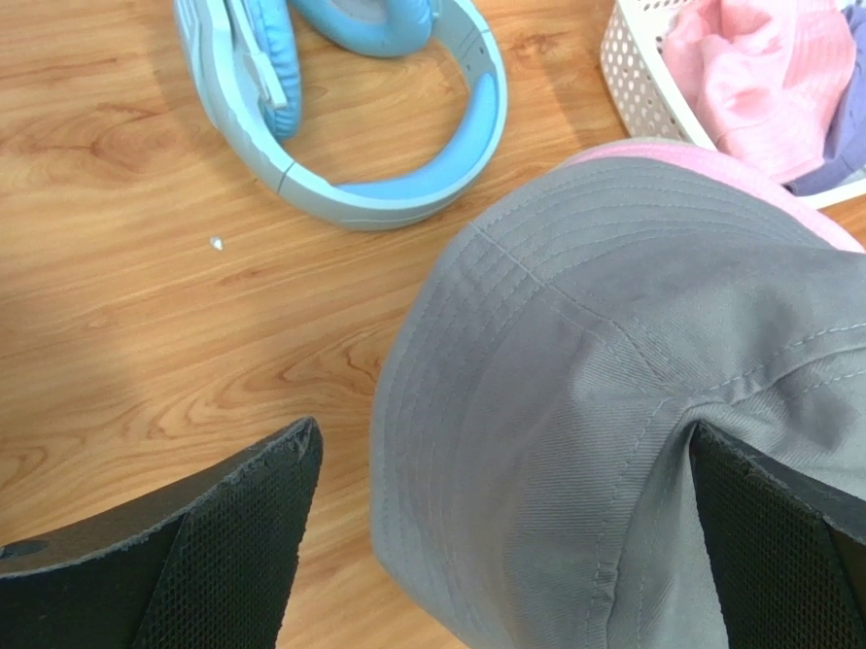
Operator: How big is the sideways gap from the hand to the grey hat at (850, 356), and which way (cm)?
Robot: Right by 8.1 centimetres.
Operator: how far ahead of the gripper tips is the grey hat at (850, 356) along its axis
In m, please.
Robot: 0.014 metres.
